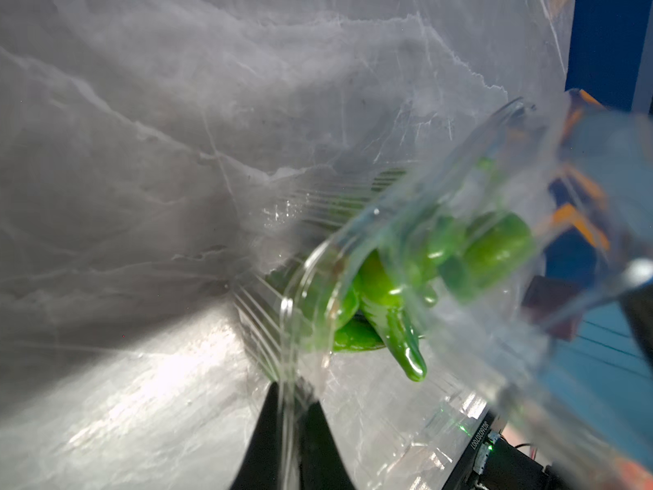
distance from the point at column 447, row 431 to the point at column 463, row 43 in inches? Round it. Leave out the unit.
14
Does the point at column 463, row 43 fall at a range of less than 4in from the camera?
no
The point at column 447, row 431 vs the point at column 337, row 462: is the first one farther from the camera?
yes
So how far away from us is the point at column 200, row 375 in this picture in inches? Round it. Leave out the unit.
4
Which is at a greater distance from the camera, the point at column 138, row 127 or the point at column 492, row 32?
point at column 492, row 32
